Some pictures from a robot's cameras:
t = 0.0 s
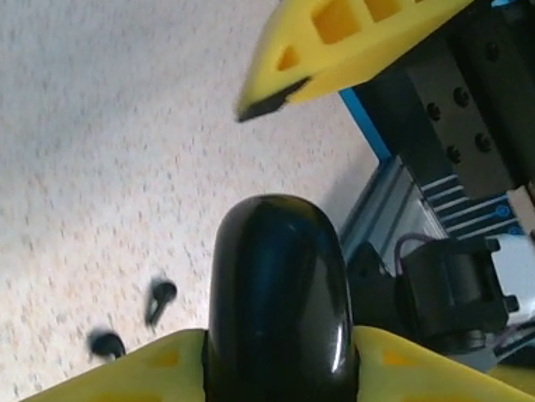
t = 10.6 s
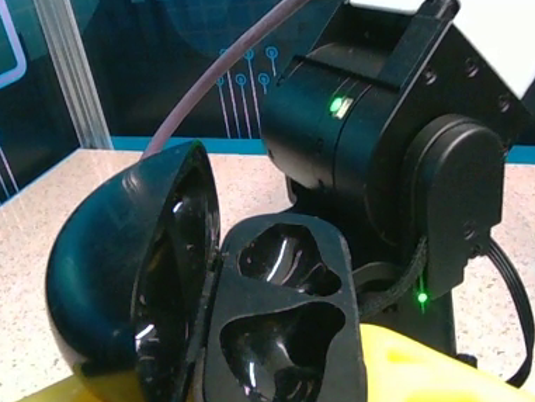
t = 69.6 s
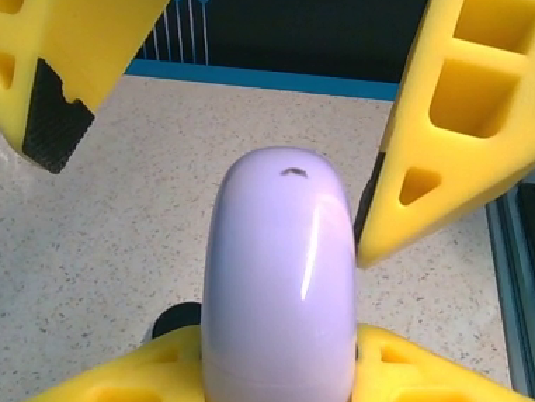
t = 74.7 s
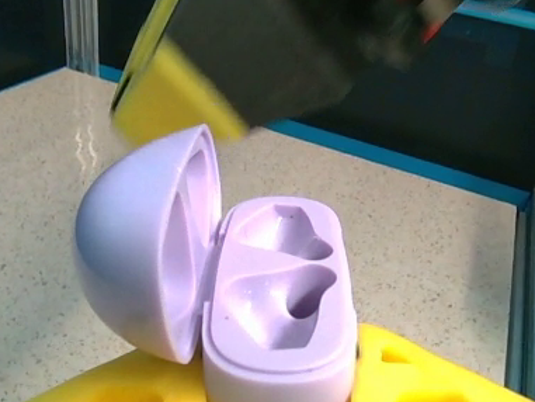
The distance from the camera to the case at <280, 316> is 0.08 meters.
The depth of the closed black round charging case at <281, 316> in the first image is 0.07 meters.
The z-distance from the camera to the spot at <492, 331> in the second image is 0.44 meters.
